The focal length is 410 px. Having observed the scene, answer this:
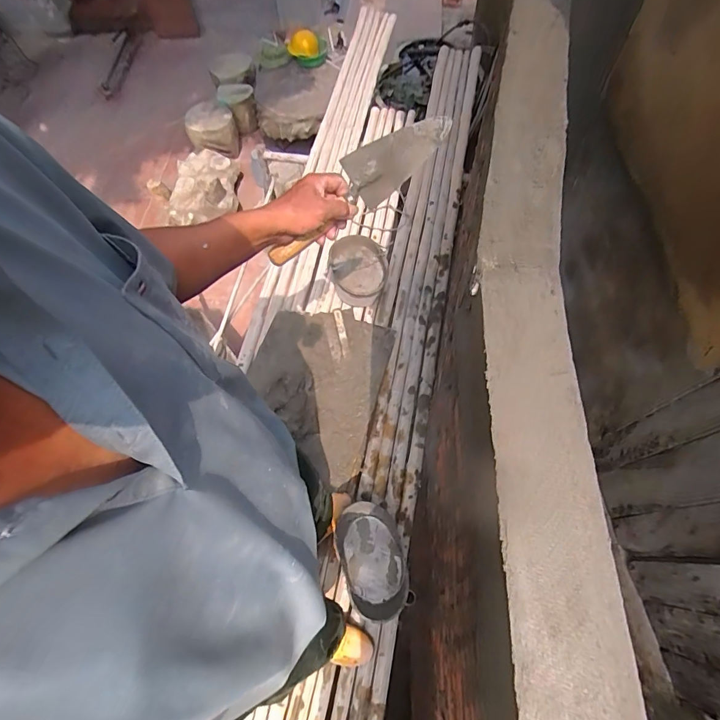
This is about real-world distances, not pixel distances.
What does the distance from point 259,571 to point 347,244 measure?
150.4 centimetres

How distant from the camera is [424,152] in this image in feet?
1.960

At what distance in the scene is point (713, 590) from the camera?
110.3cm

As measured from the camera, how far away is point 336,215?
56.2cm

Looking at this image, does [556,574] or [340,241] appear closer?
[556,574]

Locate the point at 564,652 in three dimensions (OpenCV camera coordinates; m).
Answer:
(0.196, 0.280, 0.397)

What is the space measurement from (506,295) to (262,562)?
44.4 cm

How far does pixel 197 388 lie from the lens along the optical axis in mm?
290

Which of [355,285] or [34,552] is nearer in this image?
[34,552]

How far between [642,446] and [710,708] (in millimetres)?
746

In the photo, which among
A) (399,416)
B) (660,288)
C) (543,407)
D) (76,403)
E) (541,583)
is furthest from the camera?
(399,416)

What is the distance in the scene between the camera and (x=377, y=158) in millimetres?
625

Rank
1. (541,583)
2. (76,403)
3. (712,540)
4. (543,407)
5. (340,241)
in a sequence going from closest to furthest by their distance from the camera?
(76,403)
(541,583)
(543,407)
(712,540)
(340,241)

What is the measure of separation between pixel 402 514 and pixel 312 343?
2.315 ft

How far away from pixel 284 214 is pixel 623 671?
61.1cm

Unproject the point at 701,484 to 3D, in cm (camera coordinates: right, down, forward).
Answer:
(93.3, 34.0, 113.4)

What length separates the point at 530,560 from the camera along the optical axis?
0.430 meters

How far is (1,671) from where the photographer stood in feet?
0.491

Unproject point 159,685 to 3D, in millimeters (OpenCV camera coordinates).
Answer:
(-102, 165, 211)

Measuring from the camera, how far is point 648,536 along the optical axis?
1370mm

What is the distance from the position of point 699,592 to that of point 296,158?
2525 mm

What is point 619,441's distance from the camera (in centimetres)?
148.3

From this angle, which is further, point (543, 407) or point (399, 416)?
point (399, 416)
